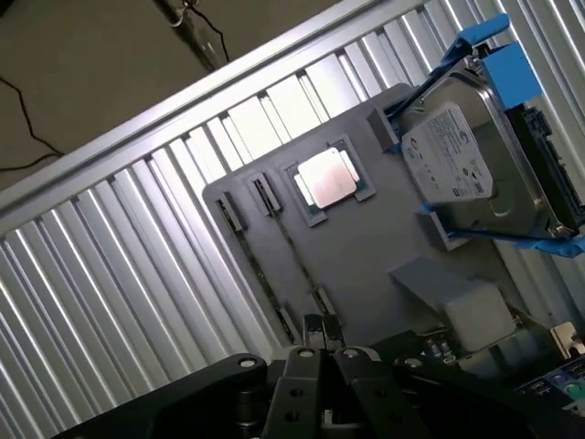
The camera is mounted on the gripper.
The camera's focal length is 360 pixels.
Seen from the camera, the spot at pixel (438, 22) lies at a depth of 31.6 cm.
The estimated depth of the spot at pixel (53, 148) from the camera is 115.0 cm.
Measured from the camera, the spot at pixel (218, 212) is 32.2 cm away.
